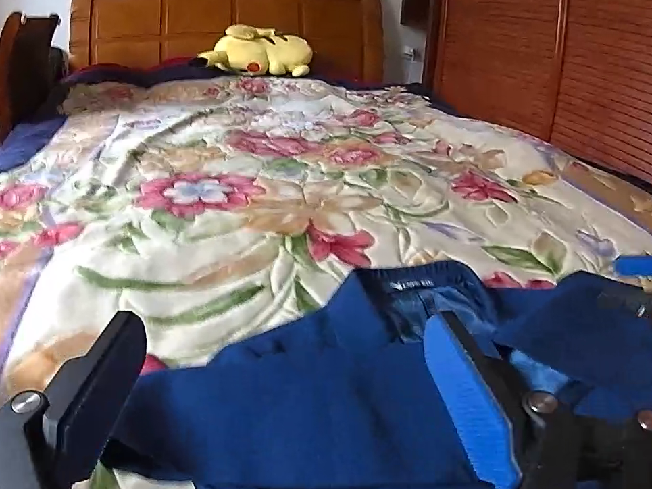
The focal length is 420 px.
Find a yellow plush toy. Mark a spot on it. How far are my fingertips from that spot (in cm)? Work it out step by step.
Where the fingertips would meet: at (283, 319), depth ≈ 13.1 cm
Yellow plush toy: at (255, 51), depth ≈ 153.0 cm
Forward = object depth - fingertip depth = 153.0 - 13.1 = 139.9 cm
Right of the fingertips ≈ -11.4 cm
Down from the fingertips ≈ -65.1 cm
Straight-line distance = sqrt(forward^2 + right^2 + down^2) = sqrt(139.9^2 + (-11.4)^2 + (-65.1)^2) = 154.7 cm
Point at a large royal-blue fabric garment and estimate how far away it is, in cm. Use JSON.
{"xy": [300, 399], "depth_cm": 25.0}
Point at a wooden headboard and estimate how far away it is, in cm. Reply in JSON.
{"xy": [138, 21], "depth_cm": 154.8}
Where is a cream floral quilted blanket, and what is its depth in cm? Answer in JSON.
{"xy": [217, 207], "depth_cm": 60.7}
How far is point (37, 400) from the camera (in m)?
0.069
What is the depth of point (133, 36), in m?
1.557
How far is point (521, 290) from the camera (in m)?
0.419
